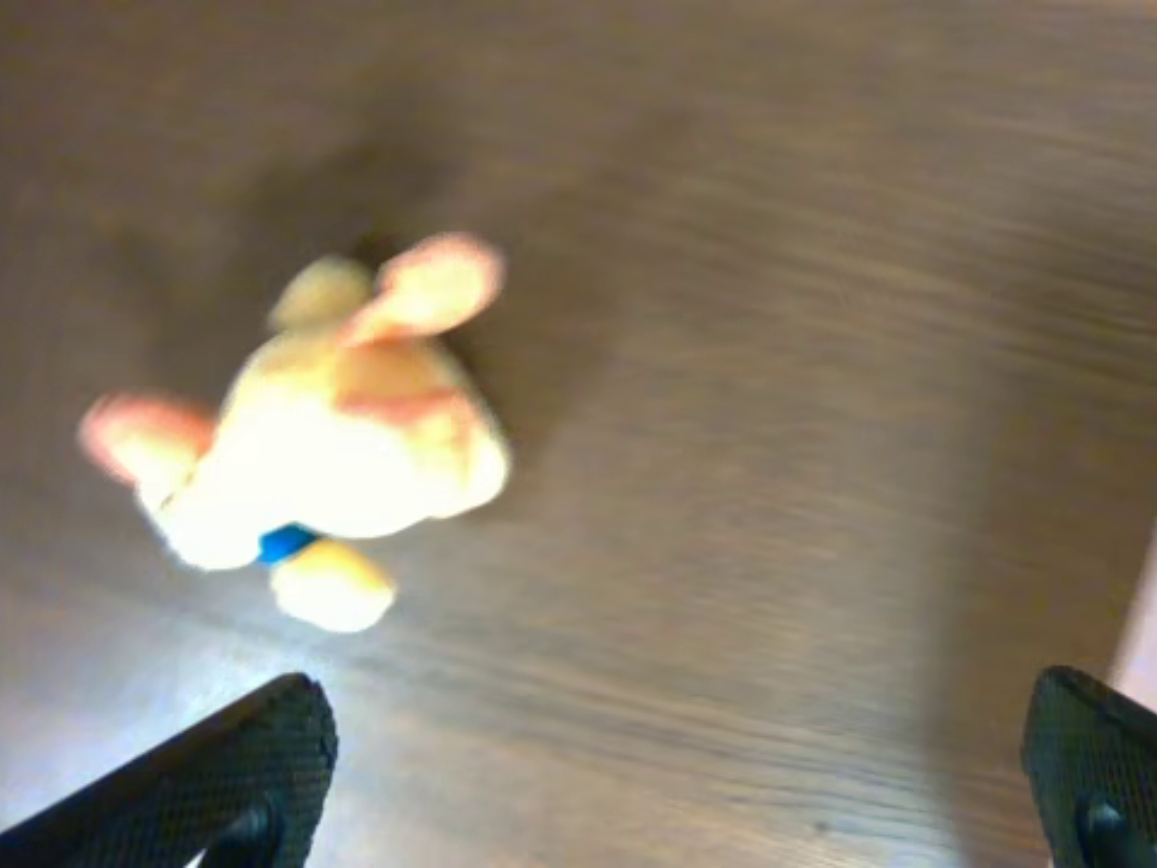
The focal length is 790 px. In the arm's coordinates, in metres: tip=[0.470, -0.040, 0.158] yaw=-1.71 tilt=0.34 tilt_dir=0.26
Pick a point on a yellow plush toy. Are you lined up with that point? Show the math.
Yellow plush toy: pixel (353, 447)
Going straight down, the gripper lands at: (754, 463)
Gap right in the picture ≈ -0.108 m
Gap up in the picture ≈ 0.012 m
Picture right, in the arm's axes = (cos(yaw), sin(yaw)) = (cos(-1.71), sin(-1.71)) = (-0.139, -0.990)
Picture up, in the arm's axes = (-sin(yaw), cos(yaw)) = (0.990, -0.139)
Move = gap right × picture right + gap up × picture up = -0.108 × (-0.139, -0.990) + 0.012 × (0.990, -0.139) = (0.027, 0.105) m
New position = tip + move = (0.470, -0.040) + (0.027, 0.105) = (0.497, 0.065) m
Length of the move = √(0.027² + 0.105²) = 0.108 m
Lined up (within 0.02 m)? 0.108 ≥ 0.02, so no
